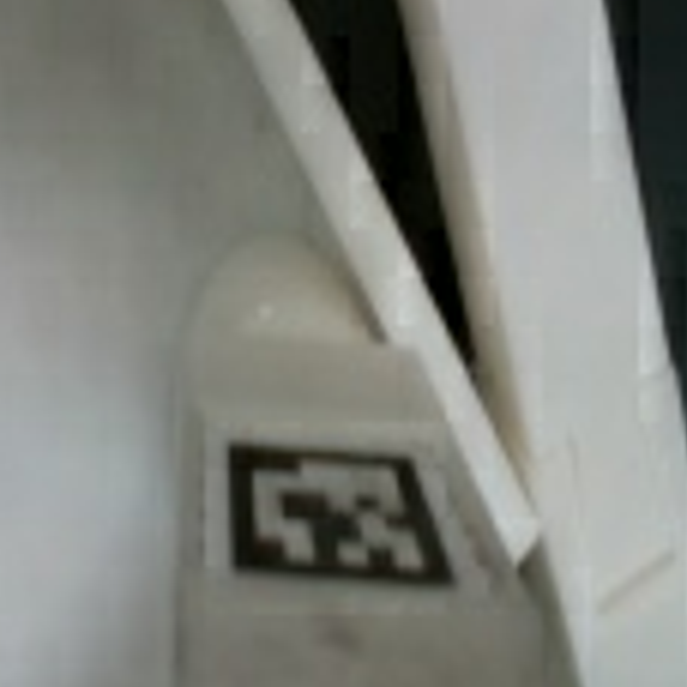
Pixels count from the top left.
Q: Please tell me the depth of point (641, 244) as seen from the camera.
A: Around 13.6 centimeters.
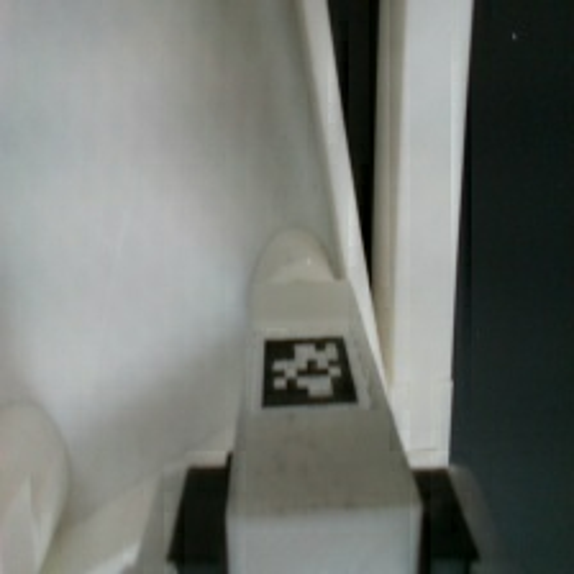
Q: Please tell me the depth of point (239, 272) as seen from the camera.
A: Around 15.6 centimeters.
